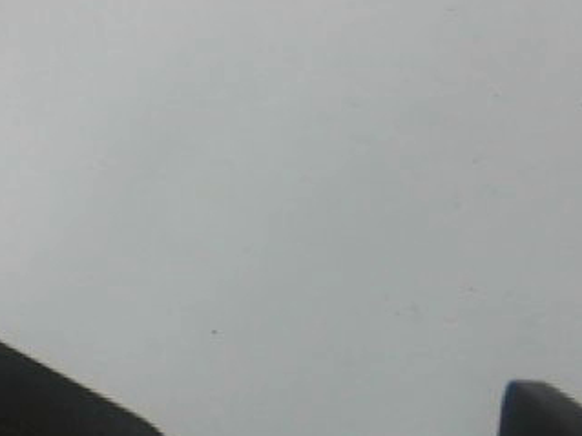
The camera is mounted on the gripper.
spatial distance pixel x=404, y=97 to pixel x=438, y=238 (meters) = 0.070
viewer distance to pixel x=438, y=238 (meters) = 0.404
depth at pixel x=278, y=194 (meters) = 0.413
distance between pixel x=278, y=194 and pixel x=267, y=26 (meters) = 0.088
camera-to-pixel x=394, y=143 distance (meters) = 0.420
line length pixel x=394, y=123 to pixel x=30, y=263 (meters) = 0.178
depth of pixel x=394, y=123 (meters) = 0.423
